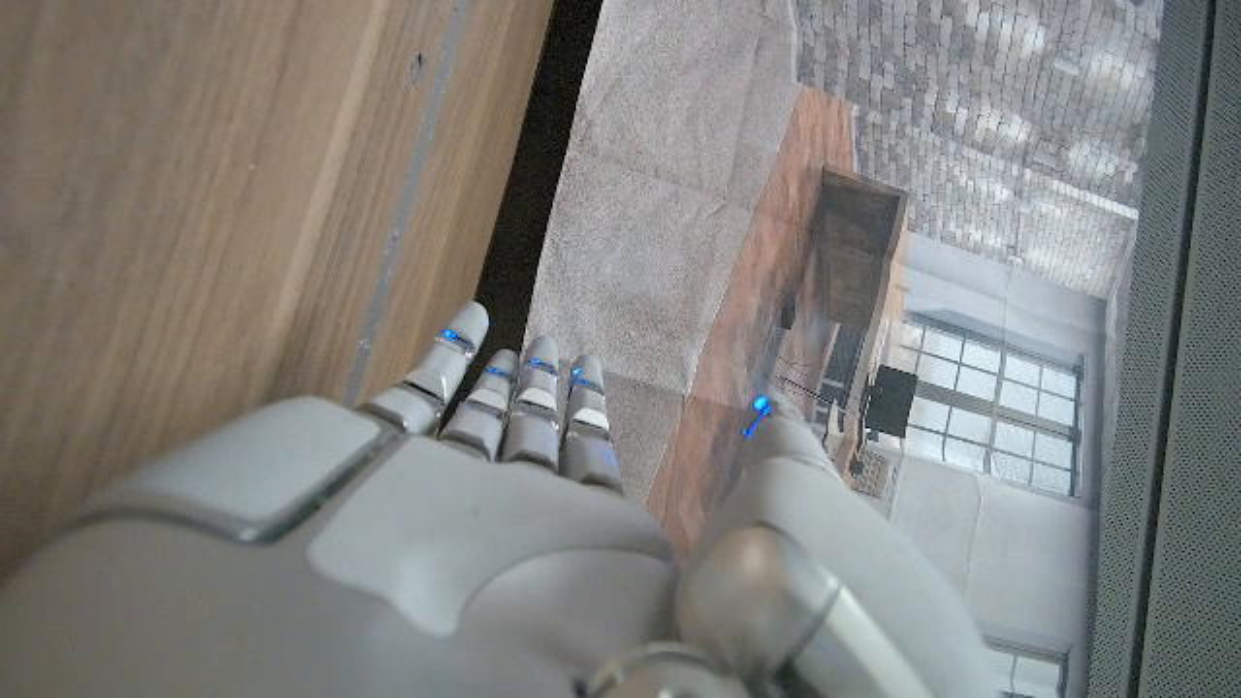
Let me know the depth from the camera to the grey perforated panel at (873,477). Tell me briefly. Estimated at 526 mm.
